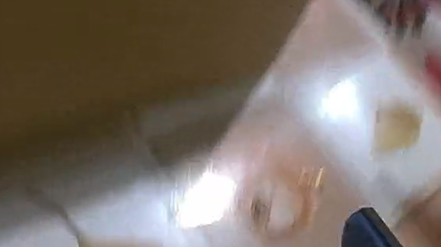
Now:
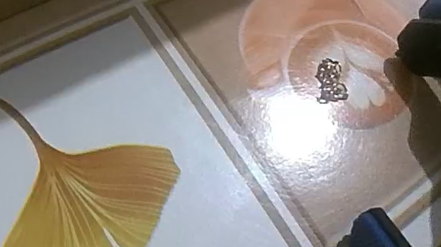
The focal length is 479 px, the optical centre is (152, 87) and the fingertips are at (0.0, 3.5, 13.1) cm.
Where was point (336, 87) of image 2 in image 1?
[263, 209]
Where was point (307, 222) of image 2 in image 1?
out of view
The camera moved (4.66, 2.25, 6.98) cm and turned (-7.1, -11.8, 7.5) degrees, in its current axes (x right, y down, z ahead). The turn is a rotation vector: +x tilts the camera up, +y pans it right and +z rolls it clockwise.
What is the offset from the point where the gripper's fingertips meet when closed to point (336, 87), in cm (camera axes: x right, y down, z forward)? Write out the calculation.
Match in image 1: (263, 209)
Lens distortion: large, but it has little effect on this depth
Without the rotation = (263, 209) rotated by (7.1, 11.8, -7.5) degrees = (382, 131)
Parallax in x = 382 − 336 = 46 px
Pixels from centre = 382 − 152 = 230 px
Depth = (focal length × move right − pixels from centre × move ahead) ÷ parallax = (479 × 4.66 − 230 × 6.98) ÷ 46 = (2232.14 − 1605.4) ÷ 46 = 626.74 ÷ 46 = 13.6 cm
Right of the camera ≈ 5.5 cm
Down from the camera ≈ 0.0 cm
Offset = (right, down, depth) − fingertips = (5.5, 0.0, 13.6) − (0.0, 3.5, 13.1) = (5.5, -3.5, 0.5) cm
Would closing now pinch that exact spot? no
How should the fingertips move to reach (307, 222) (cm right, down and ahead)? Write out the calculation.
Match in image 1: out of view, so can't triangulate
Depth by eye ≈ 11.4 cm
Right of the camera ≈ 3.9 cm
Down from the camera ≈ 3.4 cm
Offset = (right, down, depth) − fingertips = (3.9, 3.4, 11.4) − (0.0, 3.5, 13.1) = (3.9, -0.1, -1.7) cm
Would closing now pinch that exact spot? maybe
